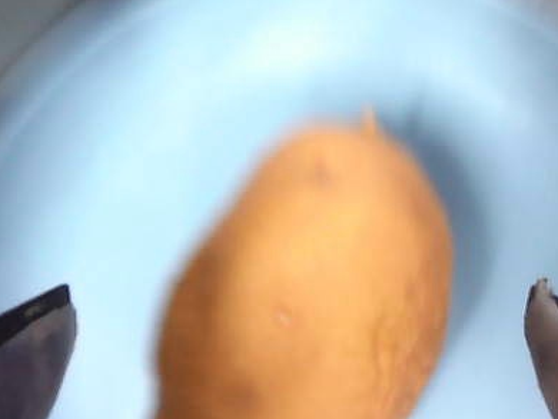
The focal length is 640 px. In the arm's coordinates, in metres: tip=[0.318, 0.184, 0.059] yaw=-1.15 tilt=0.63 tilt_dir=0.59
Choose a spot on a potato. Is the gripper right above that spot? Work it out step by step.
Potato: at (306, 325)
Going straight down, the gripper lands at: (302, 302)
Gap right in the picture ≈ 0.002 m
Gap up in the picture ≈ -0.004 m
Picture right, in the arm's axes = (cos(yaw), sin(yaw)) = (cos(-1.15), sin(-1.15)) = (0.408, -0.913)
Picture up, in the arm's axes = (-sin(yaw), cos(yaw)) = (0.913, 0.408)
Move = gap right · picture right + gap up · picture up = 0.002 · (0.408, -0.913) + (-0.004) · (0.913, 0.408) = (-0.003, -0.003) m
New position = tip + move = (0.318, 0.184) + (-0.003, -0.003) = (0.315, 0.181) m
Distance to move = √((-0.003)² + (-0.003)²) = 0.004 m
Lined up (within 0.02 m)? 0.004 < 0.02, so yes
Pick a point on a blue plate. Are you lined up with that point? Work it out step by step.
Blue plate: at (550, 95)
Going straight down, the gripper lands at: (302, 302)
Gap right in the picture ≈ 0.063 m
Gap up in the picture ≈ 0.057 m
Picture right, in the arm's axes = (cos(yaw), sin(yaw)) = (cos(-1.15), sin(-1.15)) = (0.408, -0.913)
Picture up, in the arm's axes = (-sin(yaw), cos(yaw)) = (0.913, 0.408)
Move = gap right · picture right + gap up · picture up = 0.063 · (0.408, -0.913) + 0.057 · (0.913, 0.408) = (0.078, -0.034) m
New position = tip + move = (0.318, 0.184) + (0.078, -0.034) = (0.396, 0.150) m
Distance to move = √(0.078² + (-0.034)²) = 0.085 m
Lined up (within 0.02 m)? 0.085 ≥ 0.02, so no
